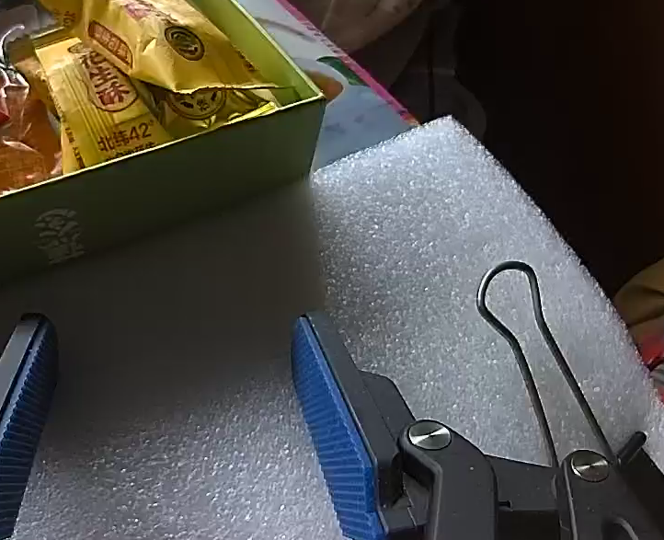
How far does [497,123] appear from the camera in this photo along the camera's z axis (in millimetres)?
840

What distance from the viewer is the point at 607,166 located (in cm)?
75.8

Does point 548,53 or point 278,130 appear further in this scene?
point 548,53

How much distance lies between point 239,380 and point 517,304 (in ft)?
0.253

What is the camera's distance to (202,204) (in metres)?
0.143

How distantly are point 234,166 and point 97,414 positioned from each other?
0.069 m

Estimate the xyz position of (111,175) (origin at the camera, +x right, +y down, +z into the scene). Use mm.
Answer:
(-48, -21, 116)

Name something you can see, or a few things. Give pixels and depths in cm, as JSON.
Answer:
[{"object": "white foam sheet", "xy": [217, 475], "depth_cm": 11.2}, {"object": "green cardboard box", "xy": [25, 255], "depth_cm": 11.9}, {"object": "binder clip", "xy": [539, 356], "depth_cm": 14.3}]

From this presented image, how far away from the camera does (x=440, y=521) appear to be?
70 millimetres

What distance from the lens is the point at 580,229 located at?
2.713ft

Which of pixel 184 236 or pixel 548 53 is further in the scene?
pixel 548 53

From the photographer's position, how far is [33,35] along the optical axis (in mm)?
156

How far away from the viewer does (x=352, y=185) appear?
0.529 ft

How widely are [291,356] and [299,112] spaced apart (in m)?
0.059

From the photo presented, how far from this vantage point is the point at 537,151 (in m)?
0.837

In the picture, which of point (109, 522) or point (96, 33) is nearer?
point (109, 522)

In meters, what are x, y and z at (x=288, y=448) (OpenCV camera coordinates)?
(-0.008, 0.039, 0.119)

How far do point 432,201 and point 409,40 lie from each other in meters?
0.541
